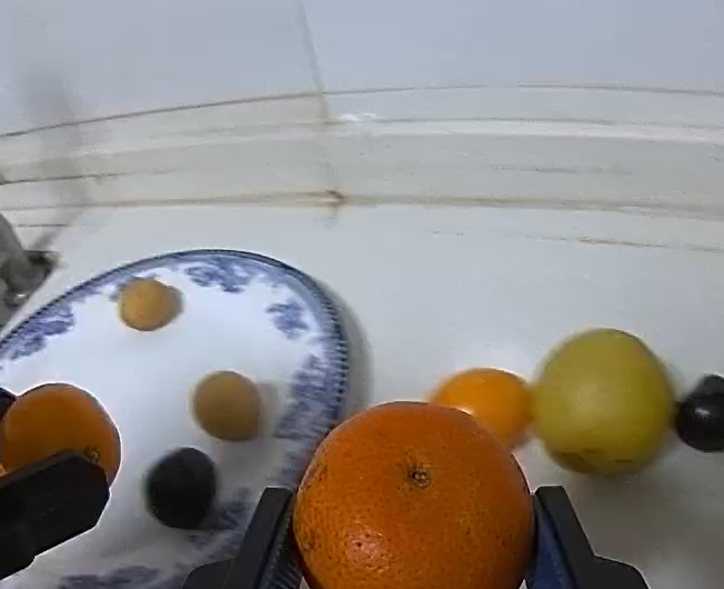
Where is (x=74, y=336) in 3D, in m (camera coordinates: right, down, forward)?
(-0.155, 0.021, 0.347)

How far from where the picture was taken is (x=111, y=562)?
0.230 m

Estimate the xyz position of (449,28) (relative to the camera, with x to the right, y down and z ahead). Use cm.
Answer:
(4.2, -13.4, 32.3)

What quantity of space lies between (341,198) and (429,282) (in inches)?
3.87

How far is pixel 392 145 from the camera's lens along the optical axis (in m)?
0.365

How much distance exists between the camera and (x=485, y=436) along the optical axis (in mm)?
113

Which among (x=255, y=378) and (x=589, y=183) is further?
(x=589, y=183)

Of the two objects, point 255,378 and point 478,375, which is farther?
point 255,378

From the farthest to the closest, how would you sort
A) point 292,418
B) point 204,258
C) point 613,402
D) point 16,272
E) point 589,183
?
point 16,272
point 204,258
point 589,183
point 292,418
point 613,402

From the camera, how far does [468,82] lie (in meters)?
0.339

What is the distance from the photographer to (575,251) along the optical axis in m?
0.321

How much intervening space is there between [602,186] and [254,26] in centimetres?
20.8

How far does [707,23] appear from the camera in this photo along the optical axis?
27.1 cm

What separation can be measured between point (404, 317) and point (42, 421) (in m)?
0.189

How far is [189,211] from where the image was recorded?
1.428ft

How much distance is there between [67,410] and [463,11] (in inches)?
10.26

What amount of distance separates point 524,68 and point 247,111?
168 mm

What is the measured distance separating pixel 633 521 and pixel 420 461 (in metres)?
0.139

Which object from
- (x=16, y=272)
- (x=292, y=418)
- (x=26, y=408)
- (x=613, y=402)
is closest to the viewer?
(x=26, y=408)

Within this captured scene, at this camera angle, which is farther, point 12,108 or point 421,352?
point 12,108

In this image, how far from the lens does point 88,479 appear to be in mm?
136

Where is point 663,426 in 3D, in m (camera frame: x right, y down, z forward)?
(0.097, 0.042, 0.202)

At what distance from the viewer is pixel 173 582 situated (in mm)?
211
